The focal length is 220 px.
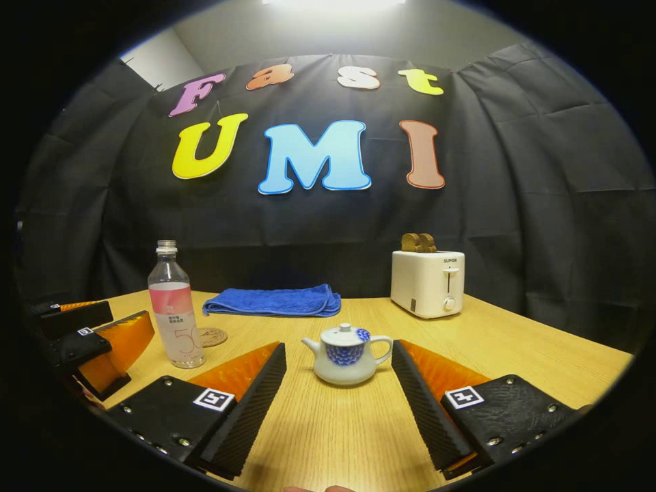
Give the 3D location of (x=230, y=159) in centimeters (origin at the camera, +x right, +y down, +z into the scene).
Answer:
(-33.9, -34.0, 65.2)

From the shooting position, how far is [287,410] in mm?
168

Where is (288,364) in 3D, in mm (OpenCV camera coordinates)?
(-59, 195, 273)

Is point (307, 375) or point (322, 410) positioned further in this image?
point (307, 375)

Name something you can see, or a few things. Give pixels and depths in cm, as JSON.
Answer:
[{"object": "round coaster", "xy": [213, 337], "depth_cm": 33.3}, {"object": "small white blue-patterned teapot", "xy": [346, 355], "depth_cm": 21.5}, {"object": "white box toaster", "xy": [427, 283], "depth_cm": 42.3}]

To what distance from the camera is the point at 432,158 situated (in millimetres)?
670

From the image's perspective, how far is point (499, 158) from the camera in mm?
631

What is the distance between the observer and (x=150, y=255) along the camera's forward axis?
2.065ft

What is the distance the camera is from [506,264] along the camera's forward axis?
628mm

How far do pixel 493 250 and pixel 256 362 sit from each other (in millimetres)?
836

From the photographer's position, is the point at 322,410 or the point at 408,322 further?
the point at 408,322

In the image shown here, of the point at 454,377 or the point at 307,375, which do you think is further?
the point at 307,375

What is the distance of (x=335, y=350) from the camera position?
0.218m

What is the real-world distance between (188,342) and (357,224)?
1.836ft

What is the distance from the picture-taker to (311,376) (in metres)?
0.244

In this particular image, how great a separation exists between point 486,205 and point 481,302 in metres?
0.410

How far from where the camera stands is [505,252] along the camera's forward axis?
24.73 inches

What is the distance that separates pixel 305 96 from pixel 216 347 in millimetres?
946
